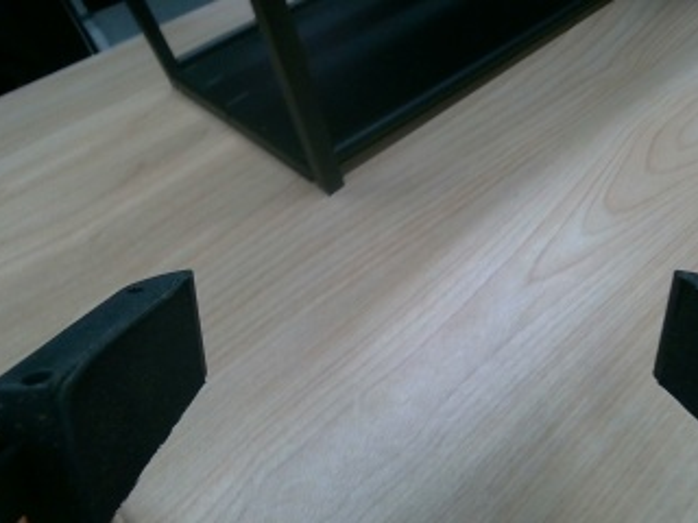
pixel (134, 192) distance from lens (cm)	30.9
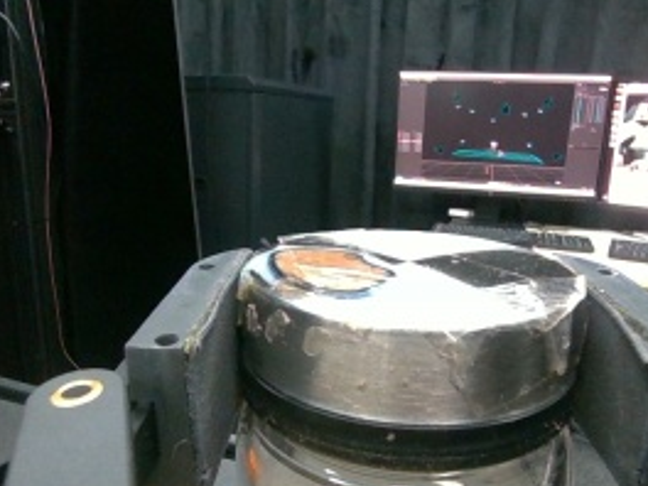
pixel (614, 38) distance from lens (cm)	176.5
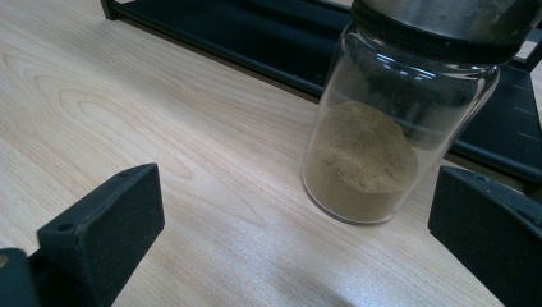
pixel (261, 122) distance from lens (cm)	20.0
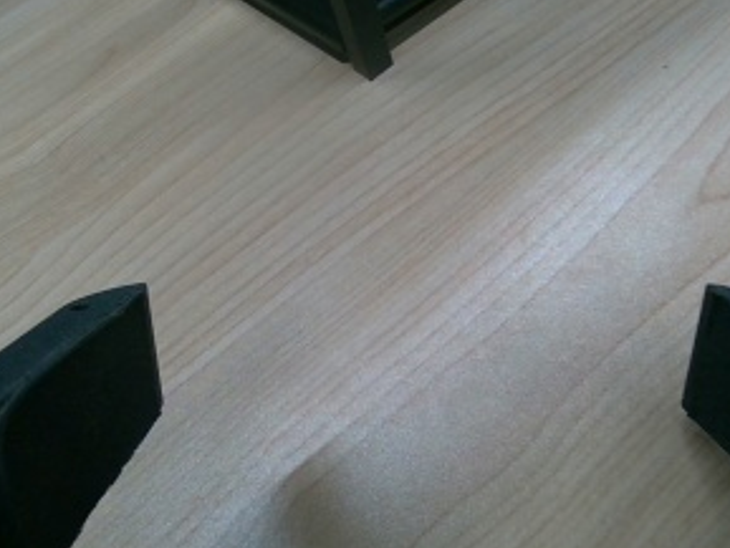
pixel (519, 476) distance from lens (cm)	11.5
